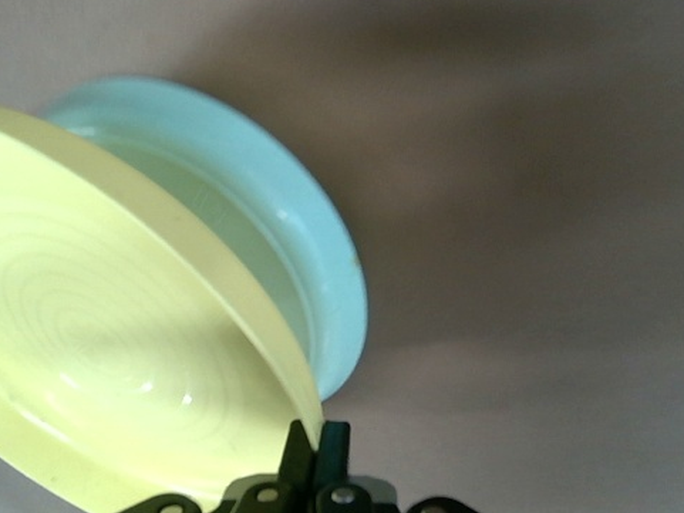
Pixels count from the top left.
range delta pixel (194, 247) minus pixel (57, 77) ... -10 cm
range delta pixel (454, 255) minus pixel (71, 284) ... 4 cm
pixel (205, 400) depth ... 18 cm
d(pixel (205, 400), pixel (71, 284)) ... 5 cm
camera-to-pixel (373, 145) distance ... 19 cm
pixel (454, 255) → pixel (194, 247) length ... 11 cm
